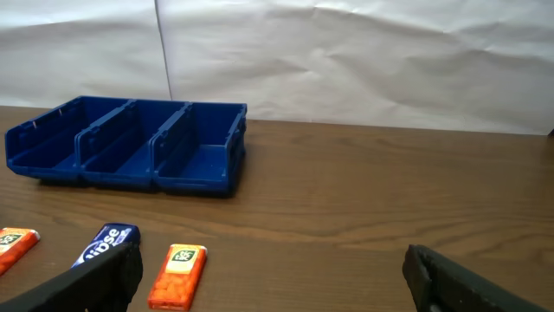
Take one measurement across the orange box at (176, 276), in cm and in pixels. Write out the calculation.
True span ≈ 3.8 cm
Edges: (160, 271), (196, 283)
Span in pixels = sqrt((196 - 160)^2 + (283 - 271)^2) = 38 px
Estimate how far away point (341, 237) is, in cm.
33.0
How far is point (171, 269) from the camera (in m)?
0.272
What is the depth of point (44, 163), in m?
0.414
